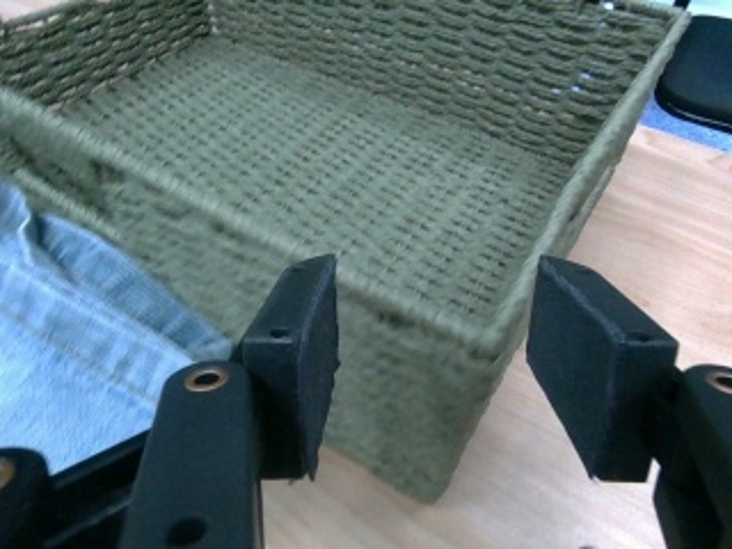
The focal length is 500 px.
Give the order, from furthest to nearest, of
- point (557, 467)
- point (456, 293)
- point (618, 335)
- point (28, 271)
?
point (456, 293)
point (557, 467)
point (28, 271)
point (618, 335)

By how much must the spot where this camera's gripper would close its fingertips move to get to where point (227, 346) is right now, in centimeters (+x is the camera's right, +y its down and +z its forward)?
(-6.8, 2.2, 8.8)

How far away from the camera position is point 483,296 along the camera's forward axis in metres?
0.28

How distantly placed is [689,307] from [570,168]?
0.416 feet

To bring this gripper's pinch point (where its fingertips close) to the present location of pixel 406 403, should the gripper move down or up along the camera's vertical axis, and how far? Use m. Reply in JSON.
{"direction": "down", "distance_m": 0.034}

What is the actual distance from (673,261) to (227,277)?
269 millimetres

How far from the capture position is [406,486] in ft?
0.66

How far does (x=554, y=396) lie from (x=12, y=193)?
0.23 metres

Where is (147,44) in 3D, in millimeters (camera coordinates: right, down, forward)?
(-182, -192, 419)

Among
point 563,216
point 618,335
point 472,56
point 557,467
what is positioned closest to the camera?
point 618,335

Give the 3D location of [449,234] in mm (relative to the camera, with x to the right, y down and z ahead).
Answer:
(52, -25, 307)

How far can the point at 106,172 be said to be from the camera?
171mm

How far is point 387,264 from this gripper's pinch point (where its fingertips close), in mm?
180

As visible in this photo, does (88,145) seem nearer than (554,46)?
Yes

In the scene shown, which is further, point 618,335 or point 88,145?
point 88,145

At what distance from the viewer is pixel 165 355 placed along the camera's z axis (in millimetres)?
168

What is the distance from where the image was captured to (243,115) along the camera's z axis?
390 mm

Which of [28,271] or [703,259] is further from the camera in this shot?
[703,259]

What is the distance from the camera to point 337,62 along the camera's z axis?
40.7cm

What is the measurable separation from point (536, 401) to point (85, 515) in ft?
0.70

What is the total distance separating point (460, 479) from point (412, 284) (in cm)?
10.9

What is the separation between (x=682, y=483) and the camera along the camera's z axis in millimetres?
64

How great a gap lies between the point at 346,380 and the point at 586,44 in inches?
10.02

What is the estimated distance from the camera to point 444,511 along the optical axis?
206 mm

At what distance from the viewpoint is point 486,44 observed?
1.072 feet

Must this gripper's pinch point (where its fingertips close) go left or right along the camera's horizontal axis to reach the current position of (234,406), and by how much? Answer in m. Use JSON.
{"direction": "left", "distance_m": 0.030}

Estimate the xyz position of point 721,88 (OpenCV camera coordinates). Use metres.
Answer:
(0.577, -0.303, 0.777)
